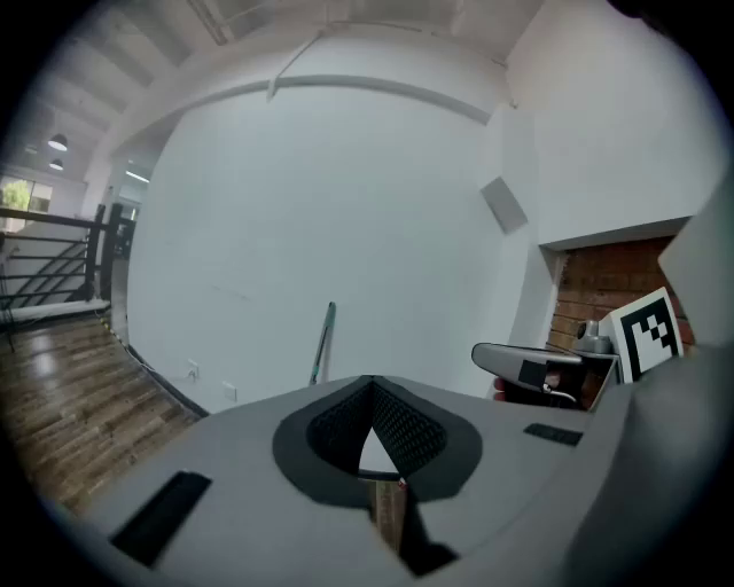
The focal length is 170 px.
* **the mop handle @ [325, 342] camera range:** 662 mm
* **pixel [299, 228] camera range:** 631 mm
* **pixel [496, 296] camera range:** 648 mm
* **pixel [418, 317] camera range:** 654 mm
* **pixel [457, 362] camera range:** 670 mm
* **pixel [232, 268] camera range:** 643 mm
